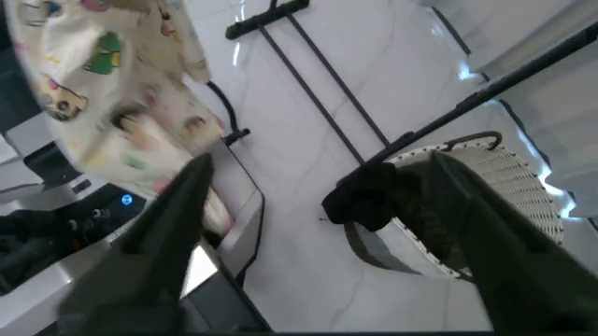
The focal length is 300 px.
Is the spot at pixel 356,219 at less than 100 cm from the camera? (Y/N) Y
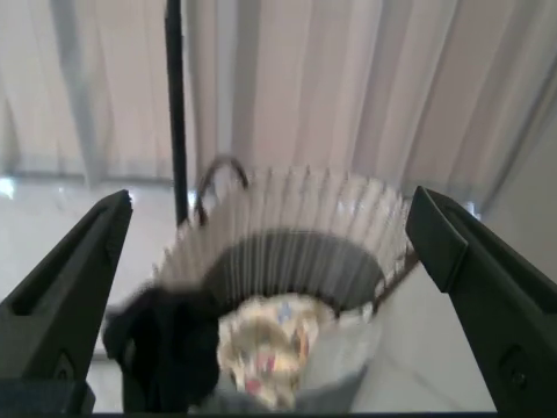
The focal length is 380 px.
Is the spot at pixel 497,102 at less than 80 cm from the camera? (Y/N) N
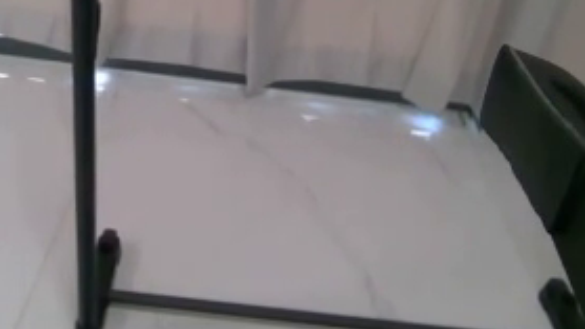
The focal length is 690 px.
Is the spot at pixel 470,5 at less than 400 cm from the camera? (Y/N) Y
